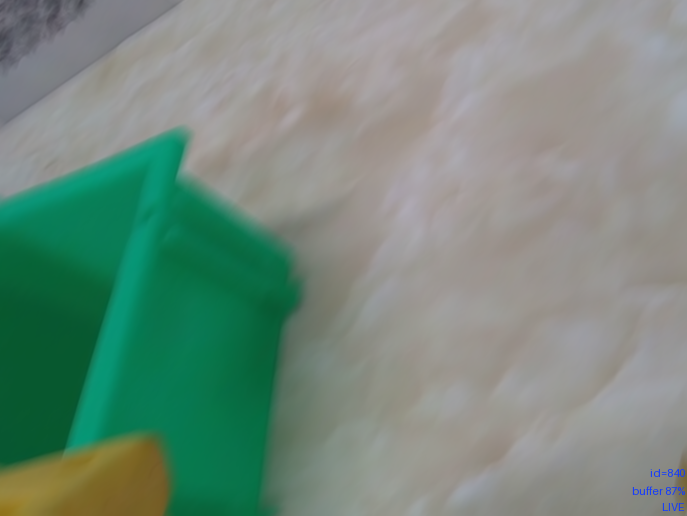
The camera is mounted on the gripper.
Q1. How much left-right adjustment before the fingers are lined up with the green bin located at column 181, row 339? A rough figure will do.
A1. left 0.08 m

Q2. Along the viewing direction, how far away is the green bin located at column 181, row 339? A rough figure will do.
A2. 0.17 m

